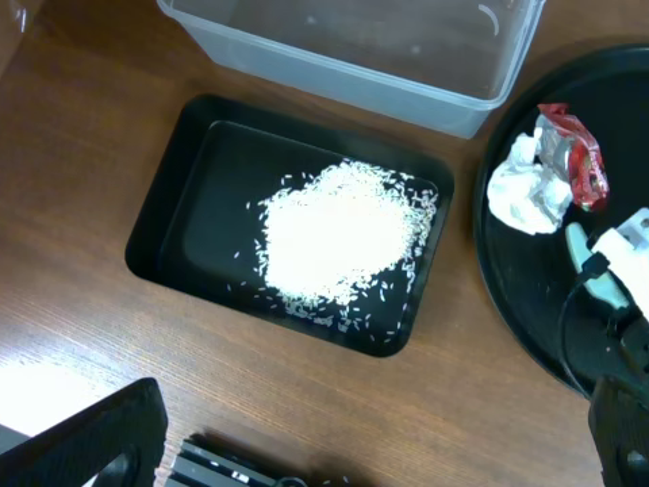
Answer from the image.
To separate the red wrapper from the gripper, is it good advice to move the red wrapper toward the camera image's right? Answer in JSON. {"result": "yes"}
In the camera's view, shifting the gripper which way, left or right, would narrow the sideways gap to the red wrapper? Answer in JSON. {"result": "right"}
